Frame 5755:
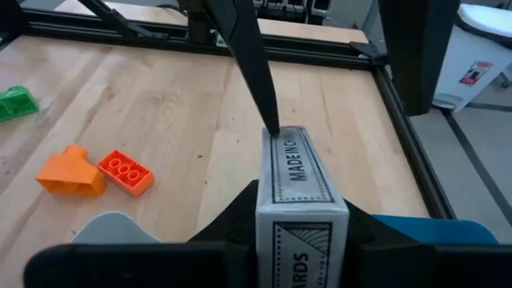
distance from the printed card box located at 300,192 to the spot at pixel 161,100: 42.2 cm
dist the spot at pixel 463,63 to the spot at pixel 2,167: 209.5 cm
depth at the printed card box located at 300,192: 5.8 cm
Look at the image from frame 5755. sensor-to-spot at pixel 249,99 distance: 45.7 cm
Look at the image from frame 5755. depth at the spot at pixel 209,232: 6.3 cm
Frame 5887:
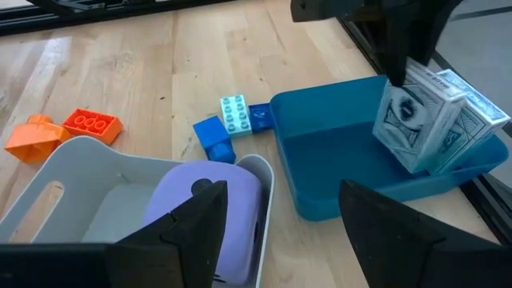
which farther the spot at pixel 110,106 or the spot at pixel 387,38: the spot at pixel 110,106
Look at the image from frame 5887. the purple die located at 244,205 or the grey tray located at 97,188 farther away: the grey tray
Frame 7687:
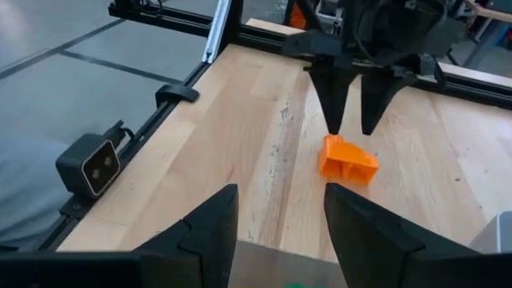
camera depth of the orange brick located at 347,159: 33.0 cm
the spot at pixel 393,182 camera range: 35.7 cm
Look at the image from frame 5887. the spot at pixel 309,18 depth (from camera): 18.4 cm
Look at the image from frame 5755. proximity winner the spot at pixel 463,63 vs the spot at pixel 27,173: the spot at pixel 27,173
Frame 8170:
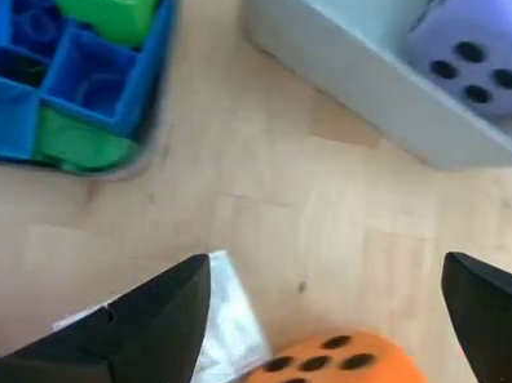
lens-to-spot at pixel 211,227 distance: 24.2 cm
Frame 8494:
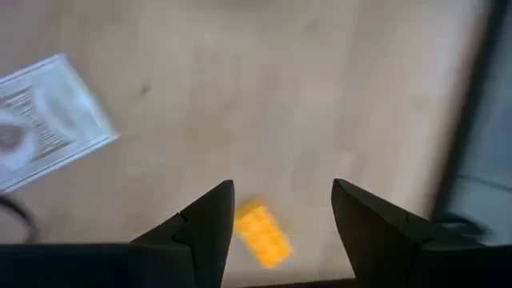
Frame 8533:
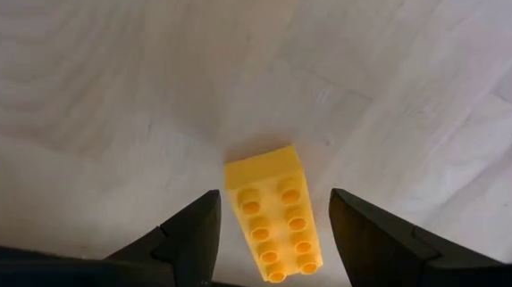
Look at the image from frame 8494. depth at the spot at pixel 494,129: 31.0 cm
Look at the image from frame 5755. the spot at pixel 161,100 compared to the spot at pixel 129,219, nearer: the spot at pixel 129,219
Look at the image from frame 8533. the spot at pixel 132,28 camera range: 9.8 cm
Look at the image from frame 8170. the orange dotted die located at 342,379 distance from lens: 17.7 cm
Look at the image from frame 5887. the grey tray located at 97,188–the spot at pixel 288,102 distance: 22.2 cm
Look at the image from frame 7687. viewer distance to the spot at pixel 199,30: 60.1 cm
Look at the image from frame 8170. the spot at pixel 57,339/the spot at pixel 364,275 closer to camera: the spot at pixel 57,339
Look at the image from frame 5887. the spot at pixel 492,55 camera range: 170.4 cm
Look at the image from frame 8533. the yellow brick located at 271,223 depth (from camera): 12.7 cm
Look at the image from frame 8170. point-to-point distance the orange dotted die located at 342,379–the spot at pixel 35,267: 16.5 cm
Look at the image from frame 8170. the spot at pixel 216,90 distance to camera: 25.0 cm
